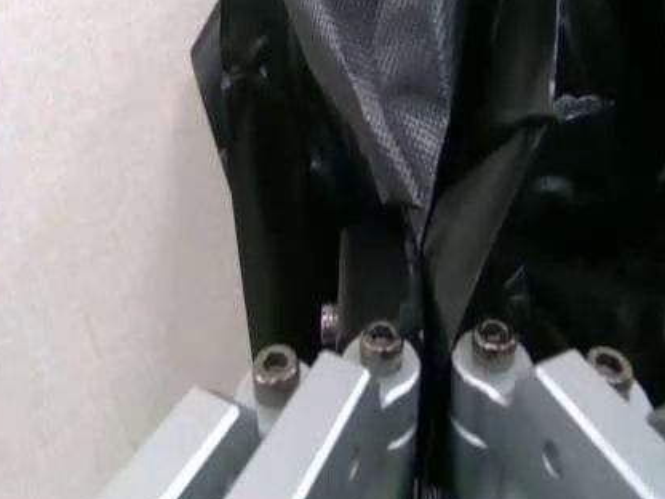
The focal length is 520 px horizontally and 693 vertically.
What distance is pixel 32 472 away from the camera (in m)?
0.304

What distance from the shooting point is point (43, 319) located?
0.286 meters

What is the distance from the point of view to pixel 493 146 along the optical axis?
121 millimetres

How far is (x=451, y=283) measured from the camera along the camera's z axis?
0.364 feet

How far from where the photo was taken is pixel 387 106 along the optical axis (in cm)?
11.7

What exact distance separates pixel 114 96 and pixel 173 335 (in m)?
0.107

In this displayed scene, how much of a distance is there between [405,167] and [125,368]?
0.796 ft

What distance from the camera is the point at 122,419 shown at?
315mm

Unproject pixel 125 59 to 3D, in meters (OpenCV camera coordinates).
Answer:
(-0.104, -0.072, 0.261)

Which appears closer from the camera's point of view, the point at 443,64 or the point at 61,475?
the point at 443,64

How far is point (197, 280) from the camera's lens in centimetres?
30.3

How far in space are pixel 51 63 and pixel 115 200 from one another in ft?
0.194

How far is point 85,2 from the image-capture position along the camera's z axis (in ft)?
0.817

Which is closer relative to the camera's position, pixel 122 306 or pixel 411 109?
pixel 411 109

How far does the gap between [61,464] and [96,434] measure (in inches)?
0.86

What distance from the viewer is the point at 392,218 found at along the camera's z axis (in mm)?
125

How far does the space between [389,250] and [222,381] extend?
0.229 metres

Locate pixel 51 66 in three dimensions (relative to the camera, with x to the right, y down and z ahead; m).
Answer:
(-0.136, -0.067, 0.253)

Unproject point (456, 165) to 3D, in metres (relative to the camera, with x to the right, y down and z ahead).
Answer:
(0.030, -0.015, 0.122)

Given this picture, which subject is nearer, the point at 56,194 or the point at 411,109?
the point at 411,109

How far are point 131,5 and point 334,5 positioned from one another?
17.3 centimetres
